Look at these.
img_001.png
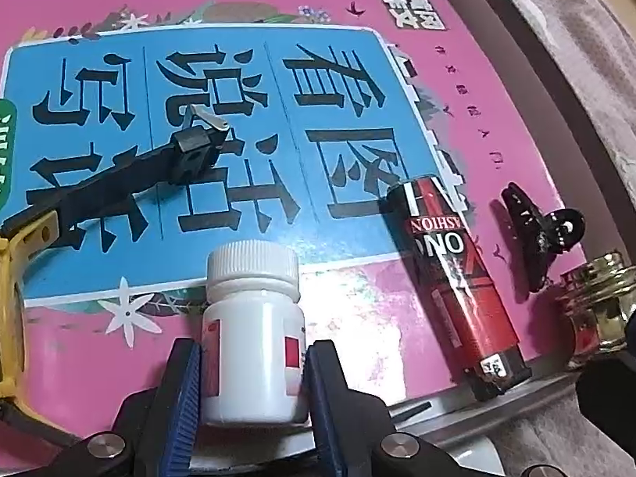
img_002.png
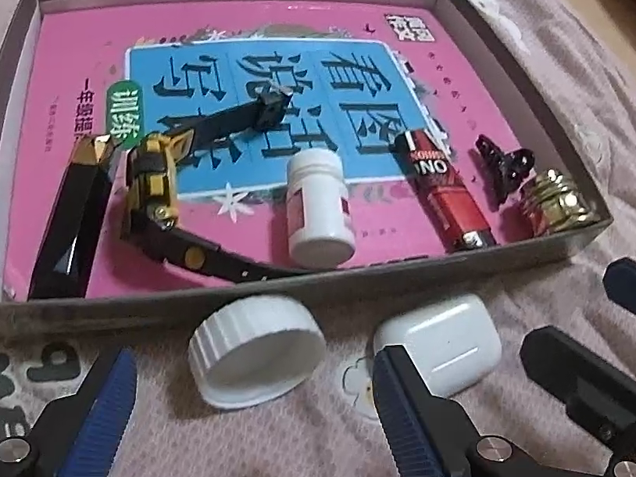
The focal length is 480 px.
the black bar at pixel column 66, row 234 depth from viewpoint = 17.7 cm.
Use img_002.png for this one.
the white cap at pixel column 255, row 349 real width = 4.7 cm.
